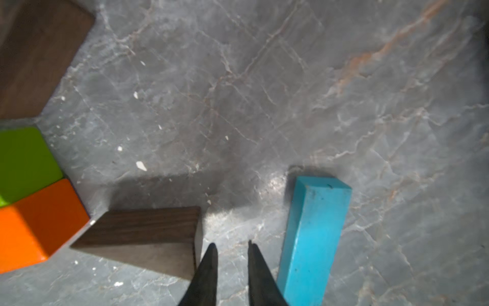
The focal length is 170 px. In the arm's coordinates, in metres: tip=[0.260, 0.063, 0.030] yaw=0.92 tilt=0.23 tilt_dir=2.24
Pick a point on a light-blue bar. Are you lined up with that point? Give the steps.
Light-blue bar: at (314, 238)
Going straight down, the gripper lands at: (235, 223)
Error right in the picture ~ 0.050 m
Error up in the picture ~ -0.002 m
Picture right, in the arm's axes = (cos(yaw), sin(yaw)) = (cos(0.92), sin(0.92)) = (0.606, 0.796)
Picture up, in the arm's axes = (-sin(yaw), cos(yaw)) = (-0.796, 0.606)
Move = error right * picture right + error up * picture up = 0.050 * (0.606, 0.796) + (-0.002) * (-0.796, 0.606) = (0.032, 0.039) m
New position = tip + move = (0.260, 0.063) + (0.032, 0.039) = (0.292, 0.102) m
Distance to move = sqrt(0.032**2 + 0.039**2) = 0.050 m
Lined up (within 0.02 m)? 0.050 >= 0.02, so no
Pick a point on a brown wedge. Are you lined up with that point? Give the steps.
Brown wedge: at (142, 233)
Going straight down, the gripper lands at: (235, 223)
Error right in the picture ~ -0.049 m
Error up in the picture ~ 0.012 m (measured in the arm's xy plane; from this camera angle, the point appears below the landing spot)
Picture right, in the arm's axes = (cos(yaw), sin(yaw)) = (cos(0.92), sin(0.92)) = (0.606, 0.796)
Picture up, in the arm's axes = (-sin(yaw), cos(yaw)) = (-0.796, 0.606)
Move = error right * picture right + error up * picture up = -0.049 * (0.606, 0.796) + 0.012 * (-0.796, 0.606) = (-0.039, -0.032) m
New position = tip + move = (0.260, 0.063) + (-0.039, -0.032) = (0.221, 0.031) m
Distance to move = sqrt((-0.039)**2 + (-0.032)**2) = 0.050 m
Lined up (within 0.02 m)? 0.050 >= 0.02, so no
